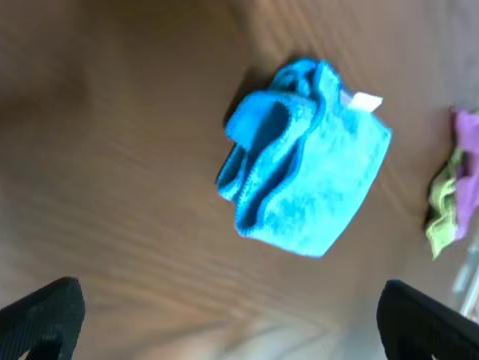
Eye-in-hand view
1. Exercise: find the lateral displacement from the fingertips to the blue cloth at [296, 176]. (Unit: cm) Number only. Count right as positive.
4.7
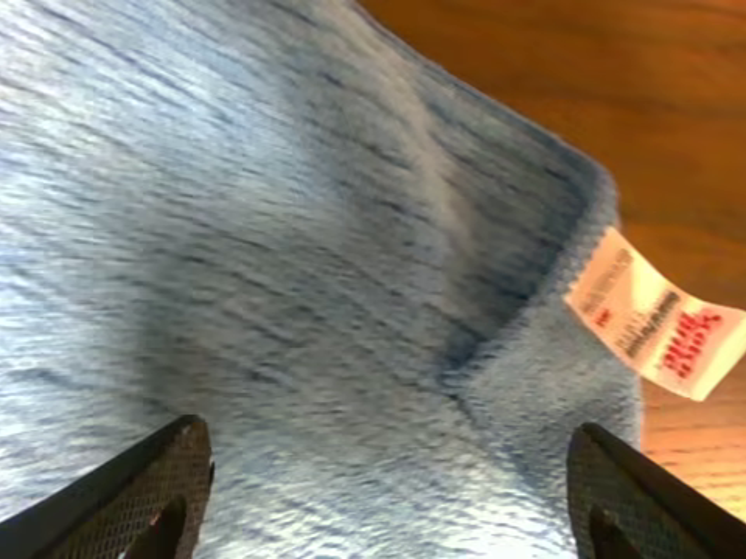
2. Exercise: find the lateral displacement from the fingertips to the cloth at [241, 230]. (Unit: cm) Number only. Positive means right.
-3.1
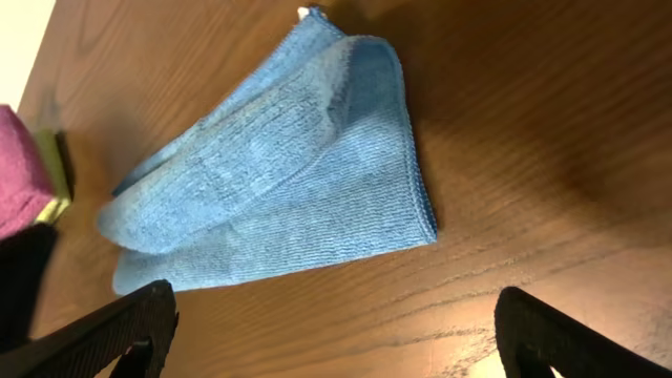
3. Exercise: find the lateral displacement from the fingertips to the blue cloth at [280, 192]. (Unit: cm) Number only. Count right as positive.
-3.2
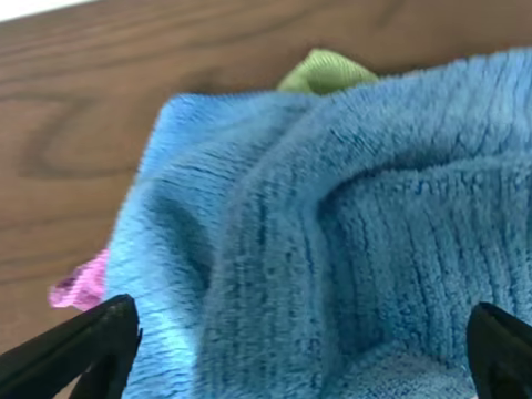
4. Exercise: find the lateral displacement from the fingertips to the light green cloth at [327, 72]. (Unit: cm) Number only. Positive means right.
1.3
